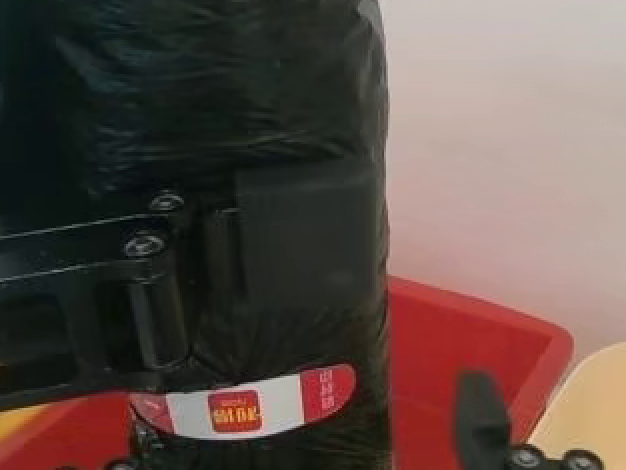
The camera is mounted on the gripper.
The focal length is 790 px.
In this image, the depth of the red-and-white label seen at (243, 403) is roughly 11.4 centimetres.
Relative to the camera, the spot at pixel (163, 449) is deeper than the spot at pixel (103, 359) by 4.0 centimetres.
The z-distance from the camera to the spot at pixel (481, 465) is 15.1 centimetres.
The camera sees the spot at pixel (539, 23) at a depth of 38.3 centimetres.
The picture puts the spot at pixel (581, 197) at a depth of 41.0 centimetres.
From where the picture was taken, the spot at pixel (495, 101) is about 41.3 centimetres away.
